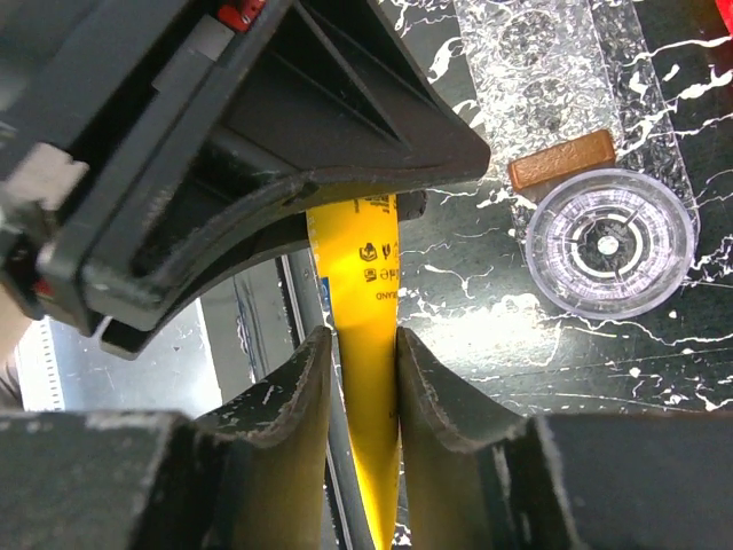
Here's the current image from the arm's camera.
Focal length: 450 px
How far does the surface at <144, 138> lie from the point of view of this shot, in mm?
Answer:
Looks like 74mm.
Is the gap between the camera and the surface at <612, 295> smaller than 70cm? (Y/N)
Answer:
Y.
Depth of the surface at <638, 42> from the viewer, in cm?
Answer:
The camera is 31.2cm from the surface at <638, 42>.
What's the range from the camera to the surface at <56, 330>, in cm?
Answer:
Somewhere near 67.9cm.
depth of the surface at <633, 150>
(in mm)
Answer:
I'd say 317mm.
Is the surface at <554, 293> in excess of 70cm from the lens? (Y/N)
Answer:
N.
